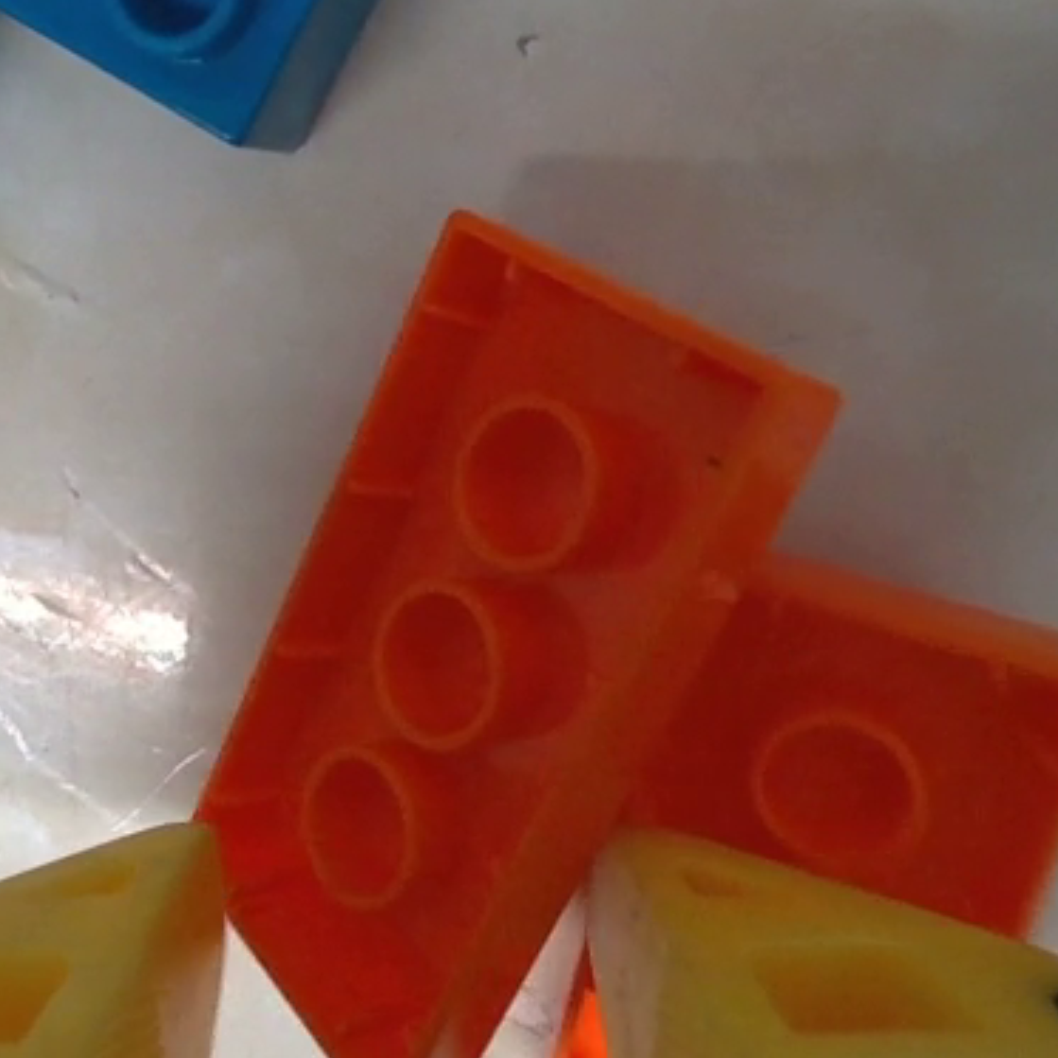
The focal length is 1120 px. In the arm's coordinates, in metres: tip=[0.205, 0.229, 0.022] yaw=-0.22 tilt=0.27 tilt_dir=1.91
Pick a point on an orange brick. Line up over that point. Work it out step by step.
Orange brick: at (489, 616)
Spot straight below the gripper: (410, 879)
Error right in the image ≈ 0.006 m
Error up in the image ≈ 0.027 m
Image right, in the arm's axes = (cos(yaw), sin(yaw)) = (cos(-0.22), sin(-0.22)) = (0.976, -0.218)
Image up, in the arm's axes = (-sin(yaw), cos(yaw)) = (0.218, 0.976)
Move = error right * image right + error up * image up = 0.006 * (0.976, -0.218) + 0.027 * (0.218, 0.976) = (0.012, 0.025) m
New position = tip + move = (0.205, 0.229) + (0.012, 0.025) = (0.217, 0.254) m
Length of the move = sqrt(0.012^2 + 0.025^2) = 0.028 m
Lined up before the move (within 0.02 m)? 0.028 >= 0.02, so no
